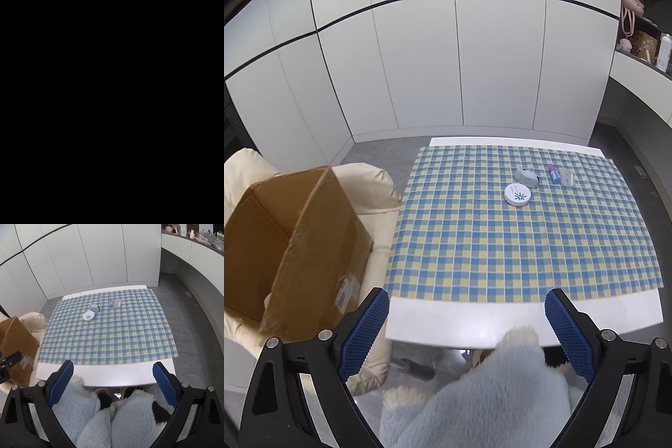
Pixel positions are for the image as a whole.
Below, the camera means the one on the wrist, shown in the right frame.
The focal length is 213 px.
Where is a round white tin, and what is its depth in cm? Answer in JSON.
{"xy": [517, 195], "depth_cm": 42.3}
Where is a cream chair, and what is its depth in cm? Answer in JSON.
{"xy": [371, 186], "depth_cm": 44.5}
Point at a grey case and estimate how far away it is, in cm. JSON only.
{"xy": [526, 177], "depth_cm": 43.7}
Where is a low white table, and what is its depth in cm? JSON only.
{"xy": [522, 322], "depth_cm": 30.6}
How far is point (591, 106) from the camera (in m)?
0.999
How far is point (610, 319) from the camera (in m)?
0.292
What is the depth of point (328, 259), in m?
0.274
